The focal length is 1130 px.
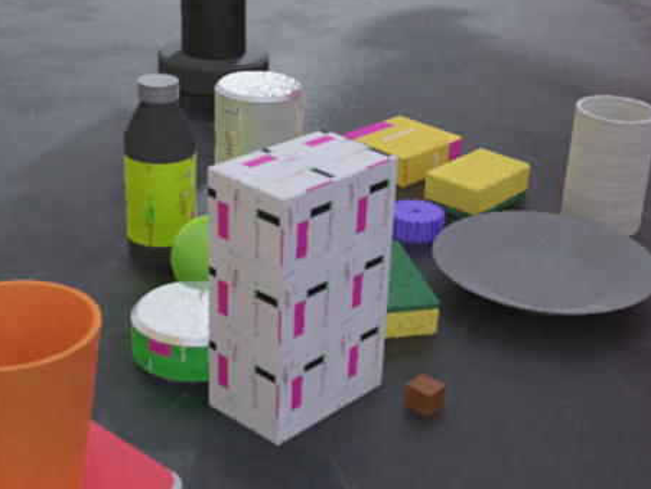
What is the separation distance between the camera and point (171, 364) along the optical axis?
724 mm

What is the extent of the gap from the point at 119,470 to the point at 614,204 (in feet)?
1.832

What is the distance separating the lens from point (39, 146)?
1.096 metres

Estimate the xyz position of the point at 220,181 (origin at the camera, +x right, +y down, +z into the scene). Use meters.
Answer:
(-0.059, -0.036, 0.639)

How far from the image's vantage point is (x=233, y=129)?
0.933 m

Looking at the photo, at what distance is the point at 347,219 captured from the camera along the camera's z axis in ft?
2.144

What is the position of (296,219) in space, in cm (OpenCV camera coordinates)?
(-1.6, -1.3, 61.9)

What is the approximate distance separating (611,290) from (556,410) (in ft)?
0.571

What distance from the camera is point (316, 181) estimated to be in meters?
0.631

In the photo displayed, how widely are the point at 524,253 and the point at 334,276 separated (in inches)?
11.92

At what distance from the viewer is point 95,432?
556mm

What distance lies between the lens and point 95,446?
54.5cm

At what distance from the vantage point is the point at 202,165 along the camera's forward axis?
1072 mm

